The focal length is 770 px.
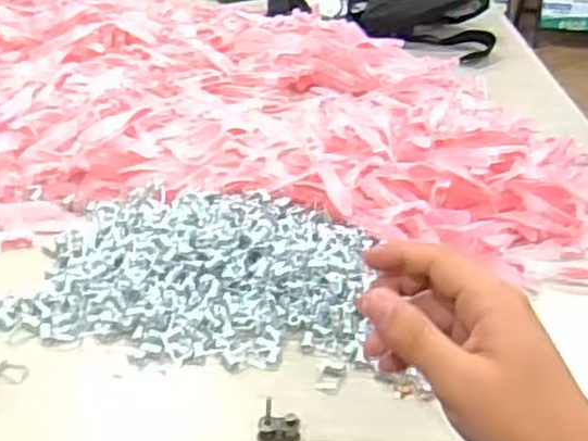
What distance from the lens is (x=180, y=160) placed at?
26.02 inches

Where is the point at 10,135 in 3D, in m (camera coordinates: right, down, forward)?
(-0.244, -0.074, 0.673)

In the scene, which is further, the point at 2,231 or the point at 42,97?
the point at 42,97

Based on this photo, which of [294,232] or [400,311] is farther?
[294,232]

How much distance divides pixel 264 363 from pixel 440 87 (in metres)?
0.503

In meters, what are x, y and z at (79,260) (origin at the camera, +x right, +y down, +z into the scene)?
(-0.153, 0.028, 0.560)

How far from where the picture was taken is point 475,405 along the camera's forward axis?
13.07 inches

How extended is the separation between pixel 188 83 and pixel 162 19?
0.129 m

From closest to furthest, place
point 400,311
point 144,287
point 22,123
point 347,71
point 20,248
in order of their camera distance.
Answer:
1. point 400,311
2. point 144,287
3. point 20,248
4. point 22,123
5. point 347,71

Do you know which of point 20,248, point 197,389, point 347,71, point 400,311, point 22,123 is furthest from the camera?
point 347,71

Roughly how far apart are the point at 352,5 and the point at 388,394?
79.8 centimetres

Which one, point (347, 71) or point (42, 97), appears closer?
point (42, 97)

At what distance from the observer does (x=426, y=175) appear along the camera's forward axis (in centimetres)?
61.0

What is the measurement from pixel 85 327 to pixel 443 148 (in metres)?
0.316

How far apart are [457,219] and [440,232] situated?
32mm

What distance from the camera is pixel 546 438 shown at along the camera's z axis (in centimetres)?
32.0

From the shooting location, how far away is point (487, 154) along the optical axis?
63.0cm

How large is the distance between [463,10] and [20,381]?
36.28 inches

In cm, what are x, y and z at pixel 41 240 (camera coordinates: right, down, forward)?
(-19.2, 1.5, 59.6)

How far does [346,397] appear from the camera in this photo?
469mm

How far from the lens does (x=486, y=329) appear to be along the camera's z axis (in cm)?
34.6

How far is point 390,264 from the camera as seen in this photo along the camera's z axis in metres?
0.388

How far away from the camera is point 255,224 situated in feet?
1.885
